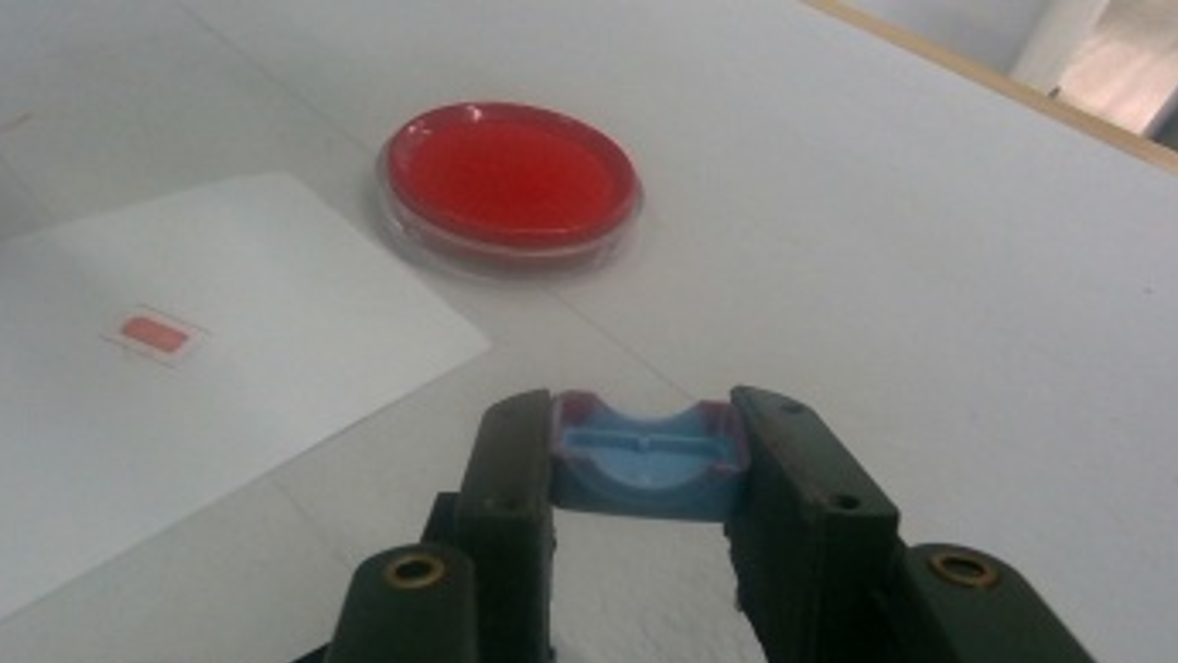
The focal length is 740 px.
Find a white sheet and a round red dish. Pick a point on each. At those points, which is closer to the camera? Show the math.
White sheet: at (52, 435), depth ≈ 15.1 cm
Round red dish: at (510, 179), depth ≈ 21.9 cm
Depths: 15.1 < 21.9
Answer: white sheet
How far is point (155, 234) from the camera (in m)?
0.198
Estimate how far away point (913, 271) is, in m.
0.244
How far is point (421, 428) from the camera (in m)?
0.168
